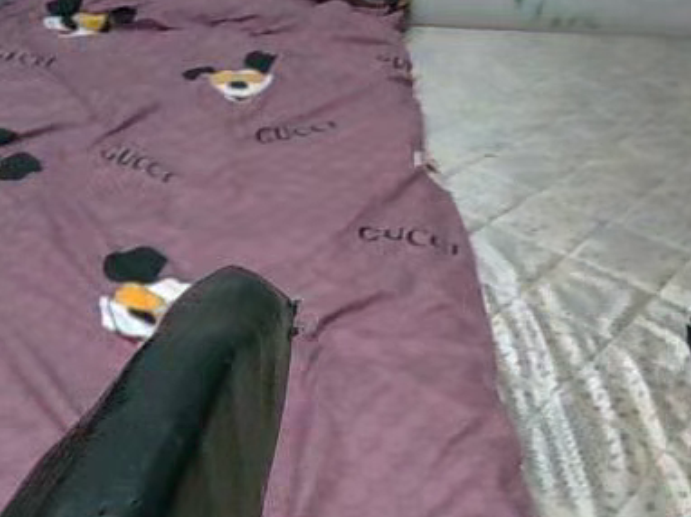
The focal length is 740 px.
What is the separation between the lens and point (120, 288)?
64.6 centimetres

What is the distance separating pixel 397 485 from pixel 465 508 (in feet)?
0.16

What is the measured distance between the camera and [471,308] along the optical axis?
2.078 feet

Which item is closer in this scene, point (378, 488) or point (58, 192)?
point (378, 488)

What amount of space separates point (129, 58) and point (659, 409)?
0.80 metres

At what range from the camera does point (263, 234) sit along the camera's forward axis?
2.330 feet

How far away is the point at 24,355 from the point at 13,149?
1.131 ft

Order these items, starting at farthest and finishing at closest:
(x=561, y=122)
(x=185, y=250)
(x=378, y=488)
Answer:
(x=561, y=122) > (x=185, y=250) > (x=378, y=488)

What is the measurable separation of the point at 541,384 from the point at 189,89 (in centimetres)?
60.1

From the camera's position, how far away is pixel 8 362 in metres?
0.57

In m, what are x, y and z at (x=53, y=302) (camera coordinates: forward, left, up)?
(0.629, 0.235, -0.037)

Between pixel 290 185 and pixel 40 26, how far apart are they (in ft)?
1.75

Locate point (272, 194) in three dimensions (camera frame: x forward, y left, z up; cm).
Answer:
(76.7, 7.3, 6.5)

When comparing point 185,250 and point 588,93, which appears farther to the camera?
point 588,93

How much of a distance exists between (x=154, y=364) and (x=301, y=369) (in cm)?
49.8

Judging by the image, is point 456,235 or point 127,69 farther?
point 127,69

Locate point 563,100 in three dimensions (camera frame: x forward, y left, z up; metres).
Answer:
(1.044, -0.318, 0.230)

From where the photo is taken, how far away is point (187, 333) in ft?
0.26

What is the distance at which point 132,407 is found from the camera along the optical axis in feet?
0.22

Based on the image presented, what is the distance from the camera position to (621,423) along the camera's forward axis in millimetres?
547

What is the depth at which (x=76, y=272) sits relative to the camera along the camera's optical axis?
0.66m

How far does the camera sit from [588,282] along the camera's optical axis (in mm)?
691

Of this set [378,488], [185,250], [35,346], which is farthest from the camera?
[185,250]
